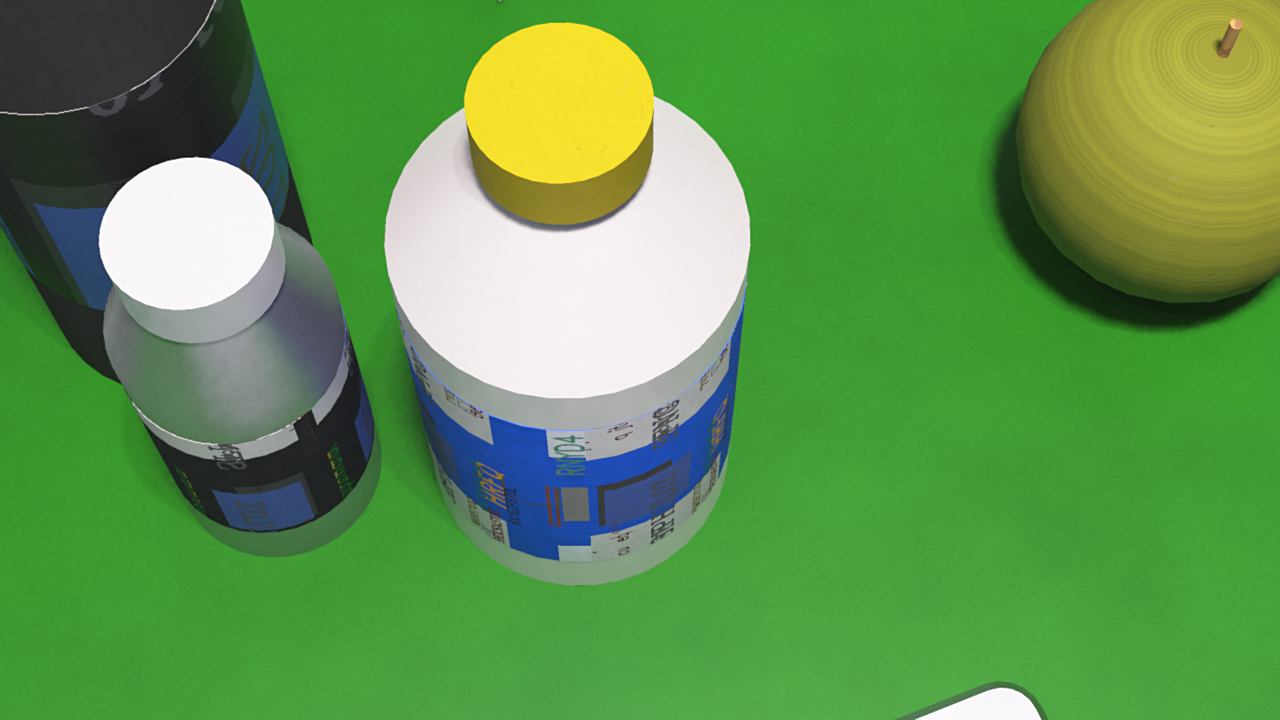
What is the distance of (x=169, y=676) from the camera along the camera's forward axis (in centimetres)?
42.3

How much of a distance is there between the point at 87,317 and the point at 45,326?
42 mm

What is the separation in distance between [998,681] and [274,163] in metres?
0.181

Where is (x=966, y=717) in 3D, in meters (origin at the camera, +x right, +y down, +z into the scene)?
(0.066, 0.072, 0.407)

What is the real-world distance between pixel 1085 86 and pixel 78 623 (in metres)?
0.239

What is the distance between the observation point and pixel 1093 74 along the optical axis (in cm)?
41.8

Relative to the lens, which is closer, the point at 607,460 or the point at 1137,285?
the point at 607,460

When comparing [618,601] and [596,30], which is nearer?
[596,30]

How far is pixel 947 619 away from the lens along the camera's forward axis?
428mm

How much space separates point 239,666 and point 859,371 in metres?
0.149

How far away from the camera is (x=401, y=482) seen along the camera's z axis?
0.442m

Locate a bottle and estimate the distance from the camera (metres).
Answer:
[572,308], 0.336 metres

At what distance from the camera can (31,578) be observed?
1.417ft

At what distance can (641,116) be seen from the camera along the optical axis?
0.319 m

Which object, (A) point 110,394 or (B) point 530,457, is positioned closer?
(B) point 530,457

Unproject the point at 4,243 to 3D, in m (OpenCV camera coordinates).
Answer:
(-0.146, -0.027, 0.467)

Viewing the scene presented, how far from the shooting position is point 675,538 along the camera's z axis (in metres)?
0.426

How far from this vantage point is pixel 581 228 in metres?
0.329
